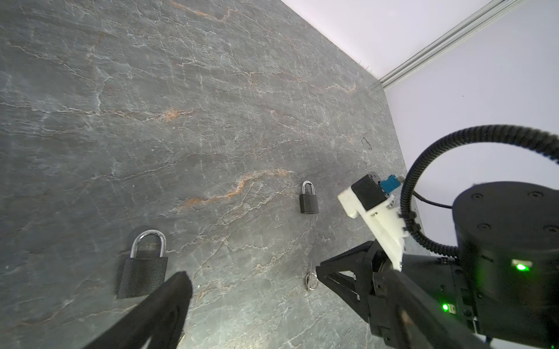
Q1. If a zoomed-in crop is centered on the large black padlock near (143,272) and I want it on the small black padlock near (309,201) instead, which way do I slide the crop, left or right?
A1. Right

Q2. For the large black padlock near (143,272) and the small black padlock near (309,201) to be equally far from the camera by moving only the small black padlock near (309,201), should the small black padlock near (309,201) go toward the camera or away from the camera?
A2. Toward the camera

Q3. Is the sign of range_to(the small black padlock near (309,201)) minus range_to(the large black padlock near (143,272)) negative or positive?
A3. Positive

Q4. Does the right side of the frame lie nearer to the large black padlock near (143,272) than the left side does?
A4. No

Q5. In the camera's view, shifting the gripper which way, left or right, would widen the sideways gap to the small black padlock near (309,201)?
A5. Left

